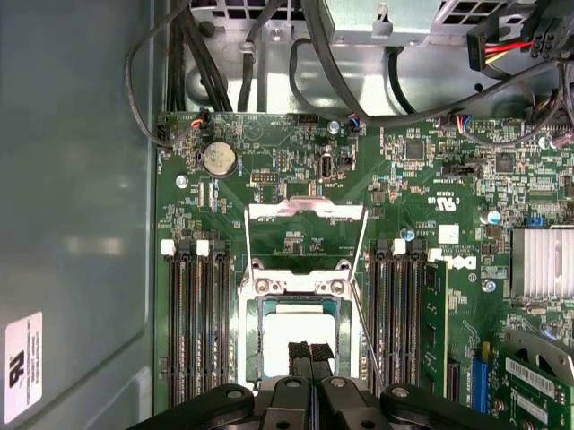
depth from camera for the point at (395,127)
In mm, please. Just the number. 224
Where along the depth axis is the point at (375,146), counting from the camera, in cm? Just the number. 22.4
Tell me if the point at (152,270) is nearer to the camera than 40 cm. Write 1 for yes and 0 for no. 1
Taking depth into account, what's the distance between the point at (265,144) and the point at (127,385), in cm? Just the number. 16.2
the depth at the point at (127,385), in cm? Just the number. 19.7
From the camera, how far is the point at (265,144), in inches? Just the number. 8.8
